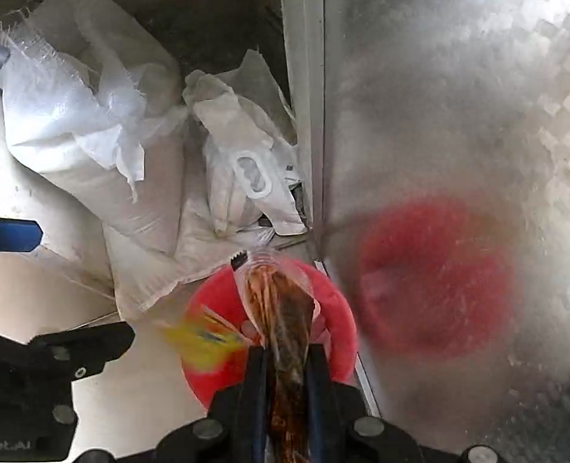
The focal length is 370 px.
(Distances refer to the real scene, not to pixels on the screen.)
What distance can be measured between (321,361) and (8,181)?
437mm

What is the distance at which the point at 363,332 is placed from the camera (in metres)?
0.469

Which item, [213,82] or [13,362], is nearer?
[13,362]

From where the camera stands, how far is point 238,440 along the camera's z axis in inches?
2.83

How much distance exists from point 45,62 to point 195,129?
0.861 feet

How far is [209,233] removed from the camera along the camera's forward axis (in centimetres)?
59.3

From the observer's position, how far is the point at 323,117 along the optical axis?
29.7 cm

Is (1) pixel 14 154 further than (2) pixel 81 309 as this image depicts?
No

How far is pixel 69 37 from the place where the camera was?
0.308 m

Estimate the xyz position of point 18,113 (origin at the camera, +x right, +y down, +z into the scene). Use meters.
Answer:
(-0.276, -0.129, 0.296)

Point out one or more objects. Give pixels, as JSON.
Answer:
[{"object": "bucket", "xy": [340, 327]}, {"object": "blurred yellow wrapper", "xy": [203, 333]}]

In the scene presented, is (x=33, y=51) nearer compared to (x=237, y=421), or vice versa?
(x=237, y=421)

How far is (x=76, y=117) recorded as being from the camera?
317 mm

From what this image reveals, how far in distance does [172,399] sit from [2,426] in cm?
64.2

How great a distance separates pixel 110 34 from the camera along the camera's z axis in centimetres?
34.3

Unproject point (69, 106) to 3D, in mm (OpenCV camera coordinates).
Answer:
(-213, -128, 306)

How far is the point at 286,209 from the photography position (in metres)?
0.534

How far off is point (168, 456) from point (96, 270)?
1.788 ft
